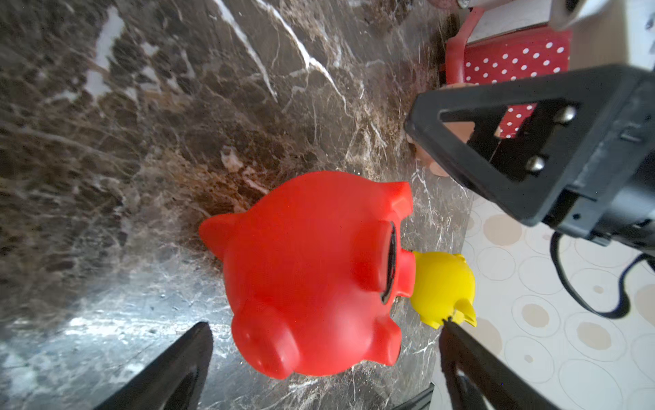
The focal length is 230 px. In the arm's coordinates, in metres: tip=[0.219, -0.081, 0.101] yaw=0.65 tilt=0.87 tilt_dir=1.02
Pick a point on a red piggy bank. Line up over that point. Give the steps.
Red piggy bank: pixel (311, 277)
Spot straight below the gripper: (324, 334)
Gap right in the image ~ -0.001 m
Gap up in the image ~ 0.022 m
Image right, in the arm's axes = (cos(yaw), sin(yaw)) = (cos(0.65), sin(0.65)) = (0.796, 0.605)
Image up, in the arm's axes = (-sin(yaw), cos(yaw)) = (-0.605, 0.796)
Move = gap right * image right + gap up * image up = -0.001 * (0.796, 0.605) + 0.022 * (-0.605, 0.796) = (-0.014, 0.017) m
Goal = tip + move = (0.219, -0.081) + (-0.014, 0.017) = (0.205, -0.064) m
Length of the move = sqrt((-0.014)**2 + 0.017**2) = 0.022 m
Already lined up (within 0.02 m)? 0.022 >= 0.02, so no
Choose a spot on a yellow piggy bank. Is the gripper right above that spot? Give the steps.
Yellow piggy bank: pixel (442, 284)
Spot straight below the gripper: (324, 334)
Gap right in the image ~ 0.320 m
Gap up in the image ~ -0.120 m (measured parallel to the ground, though from here the point appears above the landing spot)
Image right, in the arm's axes = (cos(yaw), sin(yaw)) = (cos(0.65), sin(0.65)) = (0.796, 0.605)
Image up, in the arm's axes = (-sin(yaw), cos(yaw)) = (-0.605, 0.796)
Move = gap right * image right + gap up * image up = 0.320 * (0.796, 0.605) + (-0.120) * (-0.605, 0.796) = (0.327, 0.098) m
Goal = tip + move = (0.219, -0.081) + (0.327, 0.098) = (0.546, 0.017) m
Length of the move = sqrt(0.327**2 + 0.098**2) = 0.341 m
Lined up (within 0.02 m)? 0.341 >= 0.02, so no
